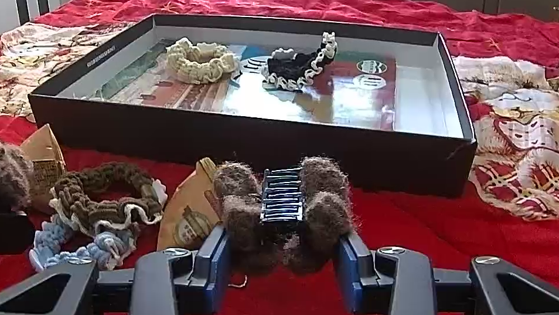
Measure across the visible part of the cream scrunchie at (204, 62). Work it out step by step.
Actual size ≈ 6.4 cm
Opposite edges: (167, 56), (234, 69)
Size in pixels = √((234 − 167)² + (69 − 56)²) = 68 px
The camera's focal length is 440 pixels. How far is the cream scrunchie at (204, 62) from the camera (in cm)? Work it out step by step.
Distance from the camera = focal length × actual size ÷ size in pixels = 440 × 6.4 ÷ 68 = 41.4 cm
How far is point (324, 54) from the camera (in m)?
0.367
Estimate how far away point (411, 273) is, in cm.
8.5
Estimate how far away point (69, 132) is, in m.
0.302
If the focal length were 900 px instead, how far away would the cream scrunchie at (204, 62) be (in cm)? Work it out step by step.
Distance from the camera = focal length × actual size ÷ size in pixels = 900 × 6.4 ÷ 68 = 84.7 cm
